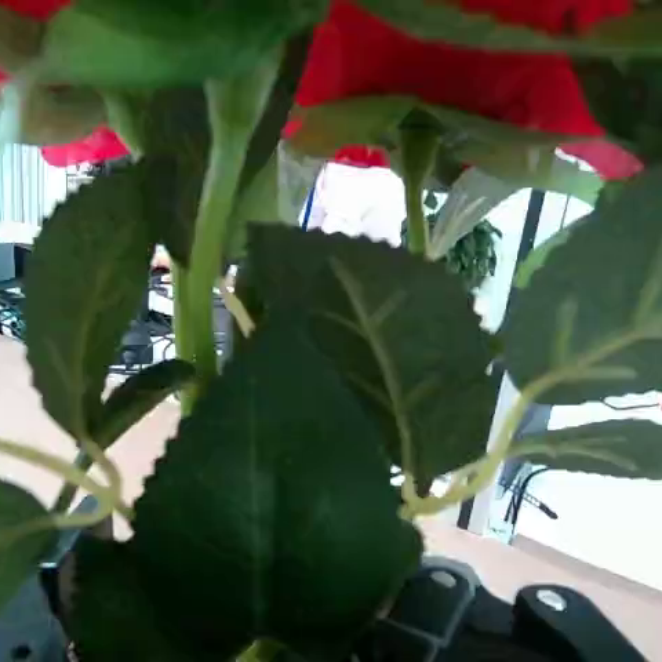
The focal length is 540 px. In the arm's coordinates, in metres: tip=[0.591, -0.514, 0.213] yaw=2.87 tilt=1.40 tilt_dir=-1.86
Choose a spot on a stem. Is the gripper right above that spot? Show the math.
Stem: pixel (421, 141)
Going straight down, the gripper lands at: (243, 512)
Offset right in the image ~ 0.034 m
Offset up in the image ~ -0.003 m
Image right, in the arm's axes = (cos(yaw), sin(yaw)) = (cos(2.87), sin(2.87)) = (-0.963, 0.268)
Image up, in the arm's axes = (-sin(yaw), cos(yaw)) = (-0.268, -0.963)
Move = offset right * image right + offset up * image up = 0.034 * (-0.963, 0.268) + (-0.003) * (-0.268, -0.963) = (-0.032, 0.012) m
Goal = tip + move = (0.591, -0.514) + (-0.032, 0.012) = (0.559, -0.502) m
Length of the move = sqrt((-0.032)**2 + 0.012**2) = 0.034 m
Lined up (within 0.02 m)? 0.034 >= 0.02, so no
